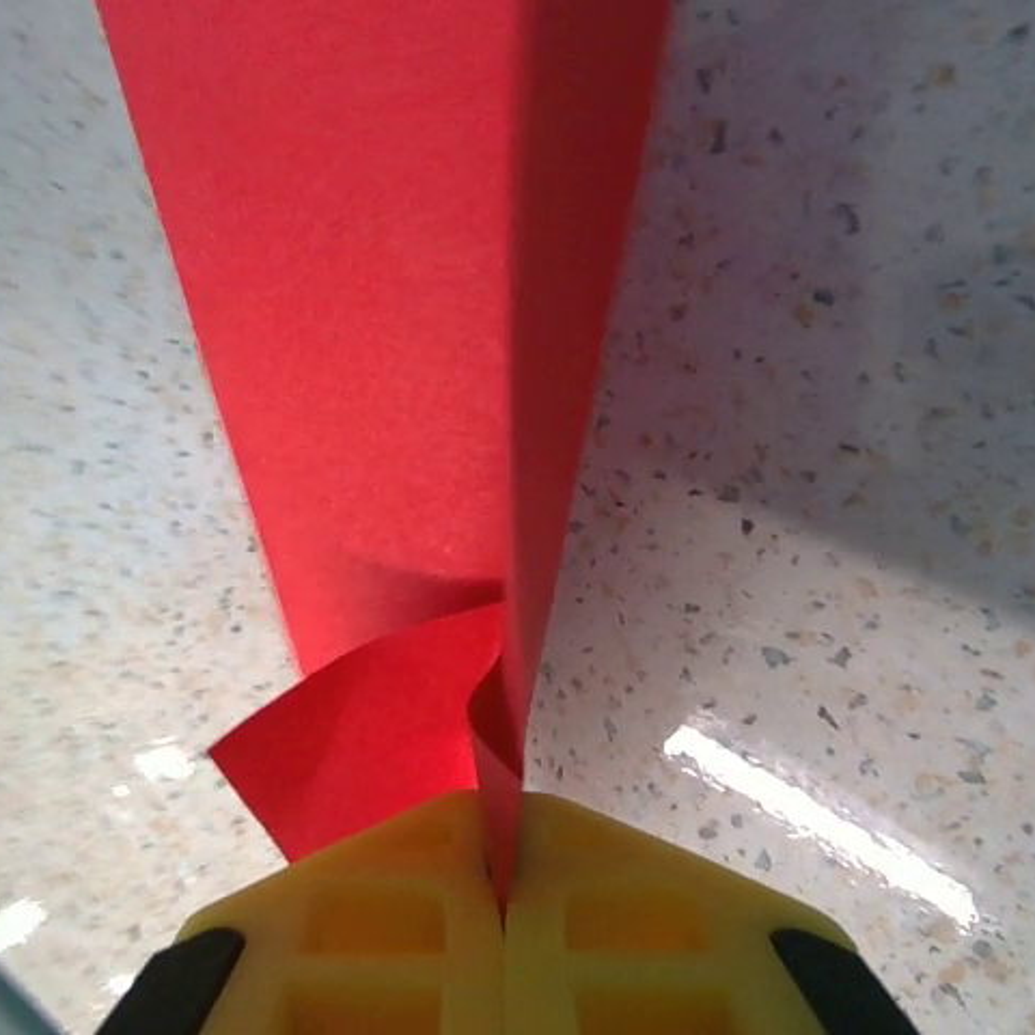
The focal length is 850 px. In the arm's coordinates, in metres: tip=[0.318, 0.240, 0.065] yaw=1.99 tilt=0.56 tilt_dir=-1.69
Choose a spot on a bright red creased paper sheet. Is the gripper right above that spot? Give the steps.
Bright red creased paper sheet: pixel (395, 182)
Where the gripper would land: (665, 674)
Gap right in the image: about -0.046 m
Gap up in the image: about 0.082 m
Image right, in the arm's axes = (cos(yaw), sin(yaw)) = (cos(1.99), sin(1.99)) = (-0.407, 0.913)
Image up, in the arm's axes = (-sin(yaw), cos(yaw)) = (-0.913, -0.407)
Move = gap right * image right + gap up * image up = -0.046 * (-0.407, 0.913) + 0.082 * (-0.913, -0.407) = (-0.056, -0.075) m
New position = tip + move = (0.318, 0.240) + (-0.056, -0.075) = (0.262, 0.165) m
Length of the move = sqrt((-0.056)^2 + (-0.075)^2) = 0.094 m
Lined up (within 0.02 m)? 0.094 >= 0.02, so no
